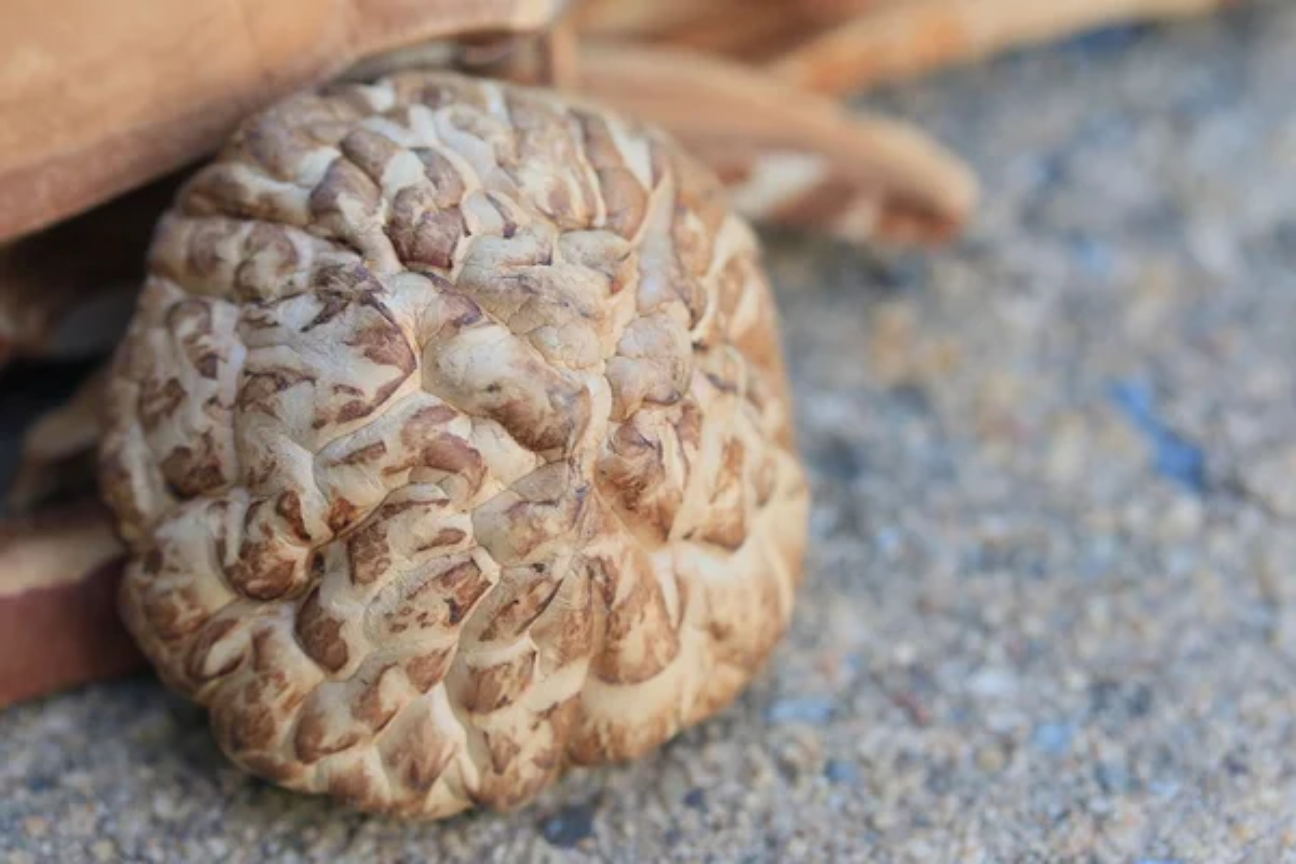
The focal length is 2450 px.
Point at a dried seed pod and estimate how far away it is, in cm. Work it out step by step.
Position in the image: (452, 443)
Edges: (439, 74), (465, 806)
Apparent size = sqrt((465 - 439)^2 + (806 - 74)^2) = 732 px
Real size: about 4.6 cm
Distance = focal length * real size / apparent size = 2450 * 4.6 / 732 = 15.4 cm
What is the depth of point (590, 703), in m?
0.157
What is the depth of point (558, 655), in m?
0.153
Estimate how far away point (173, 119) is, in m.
0.162
